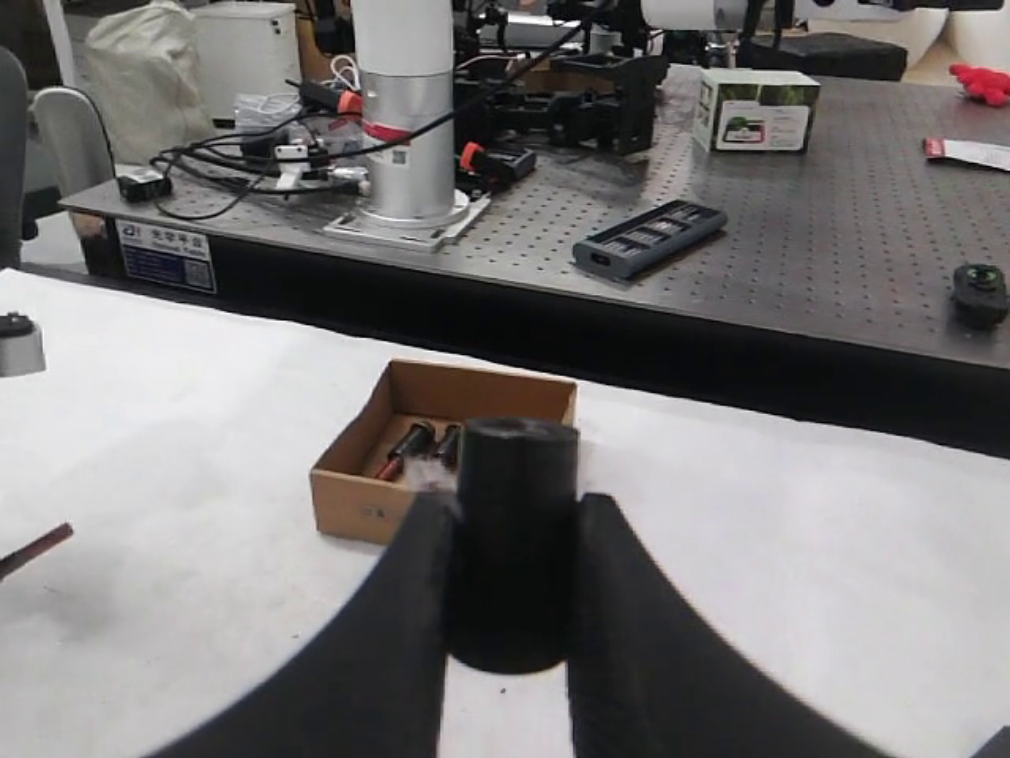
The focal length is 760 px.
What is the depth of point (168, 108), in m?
3.044
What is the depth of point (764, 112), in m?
1.074
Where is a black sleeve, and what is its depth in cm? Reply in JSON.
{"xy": [516, 466], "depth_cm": 10.8}
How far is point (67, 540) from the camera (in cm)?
49.7
